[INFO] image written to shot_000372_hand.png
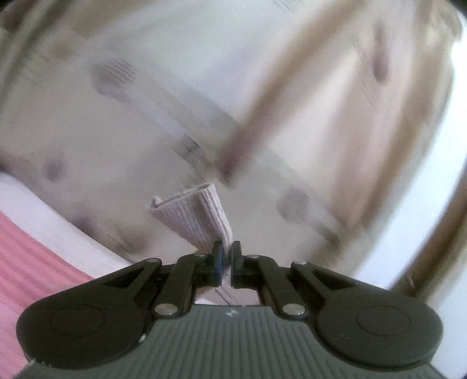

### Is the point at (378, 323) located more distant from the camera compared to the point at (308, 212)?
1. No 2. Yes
1

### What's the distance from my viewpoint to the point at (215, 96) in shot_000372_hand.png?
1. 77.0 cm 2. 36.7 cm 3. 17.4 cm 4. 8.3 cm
2

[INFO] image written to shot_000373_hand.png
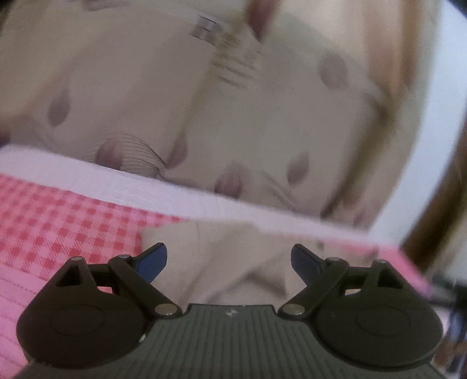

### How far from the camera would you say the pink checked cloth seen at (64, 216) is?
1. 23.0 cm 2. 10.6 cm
1

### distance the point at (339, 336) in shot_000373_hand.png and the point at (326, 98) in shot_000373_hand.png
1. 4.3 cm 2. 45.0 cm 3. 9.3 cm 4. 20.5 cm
2

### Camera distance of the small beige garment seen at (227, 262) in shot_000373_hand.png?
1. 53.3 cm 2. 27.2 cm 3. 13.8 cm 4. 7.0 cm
2

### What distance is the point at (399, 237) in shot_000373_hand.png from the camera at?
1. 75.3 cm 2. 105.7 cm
1

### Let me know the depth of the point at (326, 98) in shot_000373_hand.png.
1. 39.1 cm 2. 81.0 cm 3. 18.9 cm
1

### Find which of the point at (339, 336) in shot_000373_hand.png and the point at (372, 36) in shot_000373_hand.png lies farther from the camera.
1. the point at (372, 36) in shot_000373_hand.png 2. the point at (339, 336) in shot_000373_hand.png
1

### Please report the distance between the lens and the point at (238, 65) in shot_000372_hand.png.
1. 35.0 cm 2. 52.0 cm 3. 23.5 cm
1

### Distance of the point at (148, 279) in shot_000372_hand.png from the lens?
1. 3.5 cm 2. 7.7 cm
2

